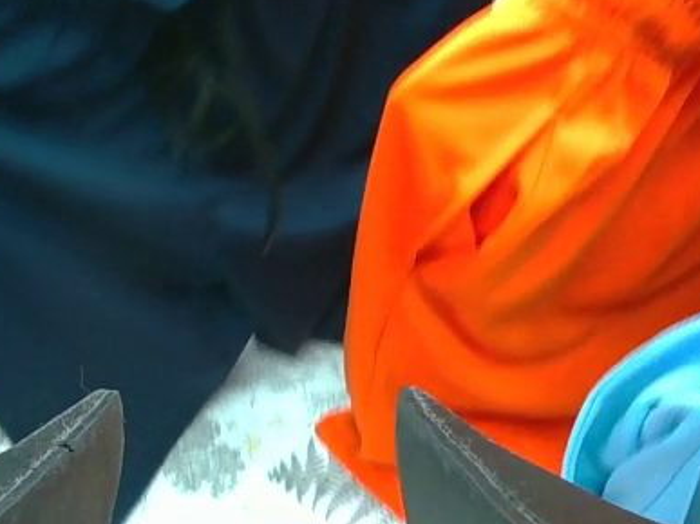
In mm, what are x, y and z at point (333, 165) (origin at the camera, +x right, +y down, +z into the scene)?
(-12, -67, 505)

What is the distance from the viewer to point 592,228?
1.195ft

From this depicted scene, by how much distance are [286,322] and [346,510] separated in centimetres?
16.0

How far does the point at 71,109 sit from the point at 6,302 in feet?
0.406

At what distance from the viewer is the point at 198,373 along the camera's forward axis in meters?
0.568

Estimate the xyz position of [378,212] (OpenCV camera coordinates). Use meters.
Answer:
(0.013, -0.023, 0.346)

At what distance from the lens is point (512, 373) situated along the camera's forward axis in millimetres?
473

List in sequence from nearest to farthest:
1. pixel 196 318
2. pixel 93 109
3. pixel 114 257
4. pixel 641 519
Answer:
pixel 641 519 → pixel 93 109 → pixel 114 257 → pixel 196 318

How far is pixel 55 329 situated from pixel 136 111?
0.151m

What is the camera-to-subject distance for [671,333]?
0.218 metres

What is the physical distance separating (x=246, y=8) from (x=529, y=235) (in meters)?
0.181

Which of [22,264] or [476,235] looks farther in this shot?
[22,264]

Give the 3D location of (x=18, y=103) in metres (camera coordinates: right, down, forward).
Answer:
(-0.158, -0.076, 0.328)

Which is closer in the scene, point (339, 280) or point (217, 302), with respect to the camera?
point (217, 302)

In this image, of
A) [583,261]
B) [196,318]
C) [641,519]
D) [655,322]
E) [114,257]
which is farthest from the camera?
[196,318]

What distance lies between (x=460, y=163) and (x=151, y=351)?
29.8 centimetres

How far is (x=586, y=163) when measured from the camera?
0.315m

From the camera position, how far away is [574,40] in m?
0.294

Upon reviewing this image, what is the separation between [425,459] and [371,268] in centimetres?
25.8

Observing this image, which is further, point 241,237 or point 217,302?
point 217,302

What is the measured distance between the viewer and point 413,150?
31.2cm

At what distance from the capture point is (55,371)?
44.8cm

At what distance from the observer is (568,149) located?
312mm
